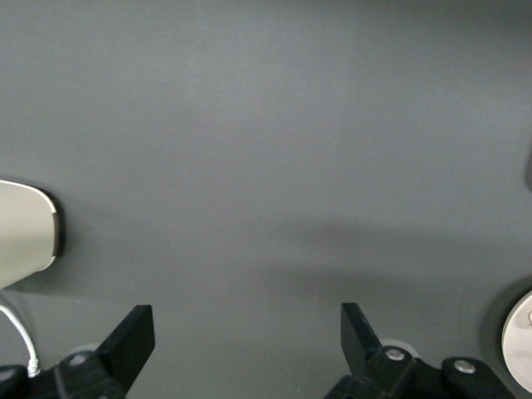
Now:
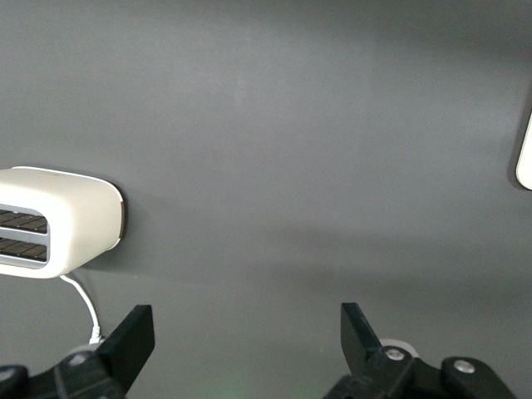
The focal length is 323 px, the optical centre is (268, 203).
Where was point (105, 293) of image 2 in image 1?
[42, 320]
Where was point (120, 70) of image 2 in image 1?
[47, 53]
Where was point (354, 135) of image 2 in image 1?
[333, 130]
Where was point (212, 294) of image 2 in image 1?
[167, 322]
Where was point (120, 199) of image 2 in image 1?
[53, 210]
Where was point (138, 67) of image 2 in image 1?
[68, 50]
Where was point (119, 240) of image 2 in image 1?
[53, 259]
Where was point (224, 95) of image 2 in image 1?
[173, 82]
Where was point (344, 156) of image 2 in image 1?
[321, 156]
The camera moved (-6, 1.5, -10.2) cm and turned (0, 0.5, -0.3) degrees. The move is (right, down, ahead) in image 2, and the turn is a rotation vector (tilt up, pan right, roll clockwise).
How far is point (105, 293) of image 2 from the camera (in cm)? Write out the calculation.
In image 1: (42, 320)
Lens distortion: small
Corrected for the turn = (42, 320) rotated by (0, -0.5, 0.3) degrees = (37, 320)
Shift in x = 37 - 105 = -68 px
Pixels from centre = 37 - 268 = -231 px
Depth = (focal length · move right - pixels from centre · move ahead) / shift = (323 · (-6) - (-231) · (-10.2)) / (-68) = (-1938 - 2356.2) / (-68) = -4294.2 / (-68) = 63.1 cm
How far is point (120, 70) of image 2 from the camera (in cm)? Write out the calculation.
In image 1: (47, 53)
Lens distortion: small
Corrected for the turn = (47, 53) rotated by (0, -0.5, 0.3) degrees = (44, 51)
Shift in x = 44 - 120 = -76 px
Pixels from centre = 44 - 268 = -224 px
Depth = (focal length · move right - pixels from centre · move ahead) / shift = (323 · (-6) - (-224) · (-10.2)) / (-76) = (-1938 - 2284.8) / (-76) = -4222.8 / (-76) = 55.6 cm
